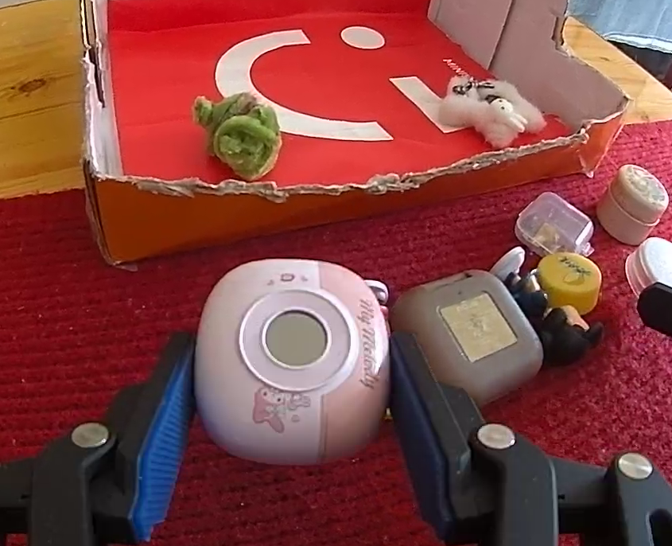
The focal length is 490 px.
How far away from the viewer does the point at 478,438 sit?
3.21 inches

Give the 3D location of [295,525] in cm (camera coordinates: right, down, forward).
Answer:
(-1.0, 7.5, 13.0)

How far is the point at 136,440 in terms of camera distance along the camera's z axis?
76 mm

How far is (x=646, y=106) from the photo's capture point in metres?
0.38

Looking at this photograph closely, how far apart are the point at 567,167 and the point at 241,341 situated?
0.736 ft

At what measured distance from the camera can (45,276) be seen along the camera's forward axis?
16.3cm

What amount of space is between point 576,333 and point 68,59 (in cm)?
32.9

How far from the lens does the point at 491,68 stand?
32.9cm

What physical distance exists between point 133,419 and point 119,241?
9.7 centimetres

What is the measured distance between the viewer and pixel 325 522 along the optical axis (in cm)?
13.2

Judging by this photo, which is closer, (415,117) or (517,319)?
(517,319)

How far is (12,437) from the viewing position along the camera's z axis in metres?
0.12

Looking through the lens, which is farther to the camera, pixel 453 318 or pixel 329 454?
pixel 453 318

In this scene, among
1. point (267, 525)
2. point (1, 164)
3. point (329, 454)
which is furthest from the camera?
point (1, 164)

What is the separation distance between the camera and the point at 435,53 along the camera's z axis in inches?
12.92

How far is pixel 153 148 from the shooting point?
210 millimetres

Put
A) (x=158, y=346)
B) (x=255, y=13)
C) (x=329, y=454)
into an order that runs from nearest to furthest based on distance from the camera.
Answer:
(x=329, y=454) → (x=158, y=346) → (x=255, y=13)

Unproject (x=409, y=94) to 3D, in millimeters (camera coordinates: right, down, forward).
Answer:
(47, -109, 285)

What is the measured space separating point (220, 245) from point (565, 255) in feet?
0.49

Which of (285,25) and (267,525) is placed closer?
(267,525)

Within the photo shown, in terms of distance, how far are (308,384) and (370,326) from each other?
20mm

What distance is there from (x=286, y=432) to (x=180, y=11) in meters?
0.29

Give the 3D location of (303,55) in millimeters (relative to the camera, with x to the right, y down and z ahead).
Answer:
(-20, -141, 295)
